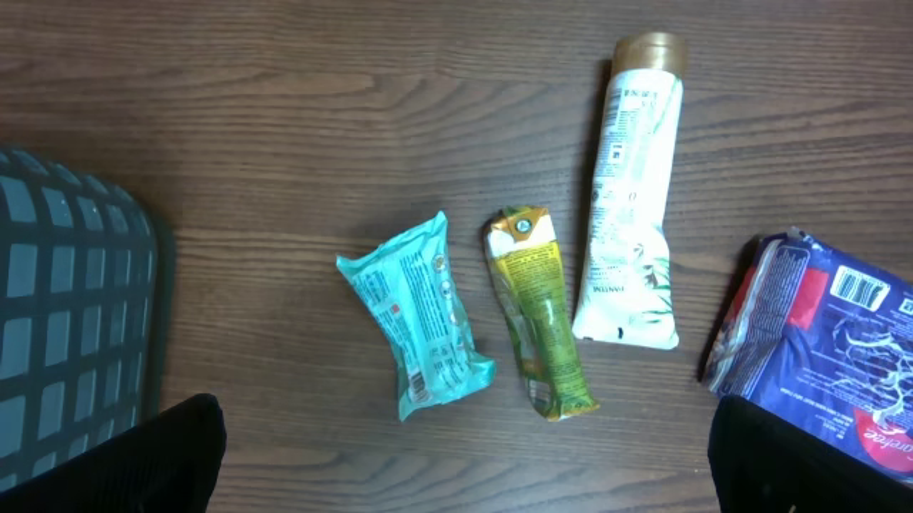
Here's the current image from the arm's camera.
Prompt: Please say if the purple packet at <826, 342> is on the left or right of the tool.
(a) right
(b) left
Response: (a)

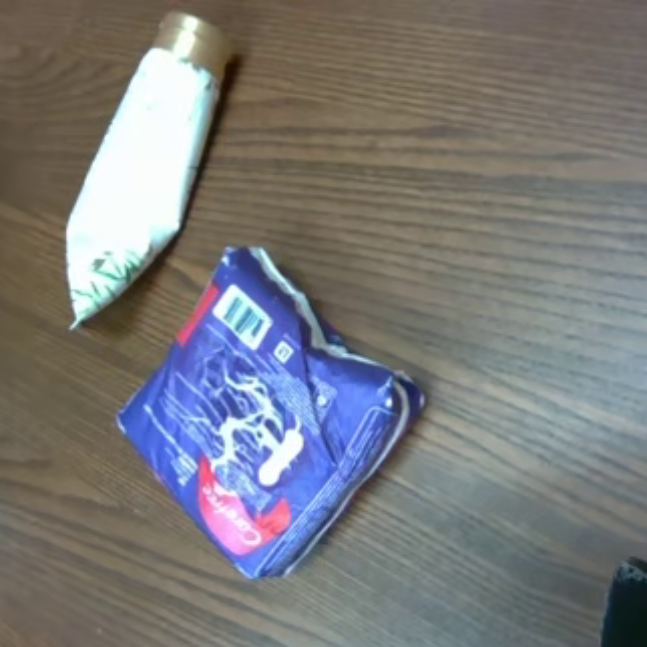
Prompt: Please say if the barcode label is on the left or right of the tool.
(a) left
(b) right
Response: (a)

